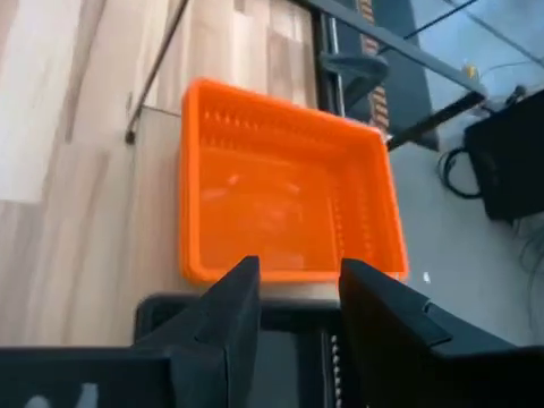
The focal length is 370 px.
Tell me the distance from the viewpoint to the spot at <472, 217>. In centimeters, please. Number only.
203.0

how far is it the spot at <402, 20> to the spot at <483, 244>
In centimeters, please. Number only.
142.8

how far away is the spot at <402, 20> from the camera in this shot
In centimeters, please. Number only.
229.2

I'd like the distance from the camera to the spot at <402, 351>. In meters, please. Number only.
0.068

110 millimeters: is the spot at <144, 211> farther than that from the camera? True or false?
True.

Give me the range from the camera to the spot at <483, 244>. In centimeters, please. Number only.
201.4

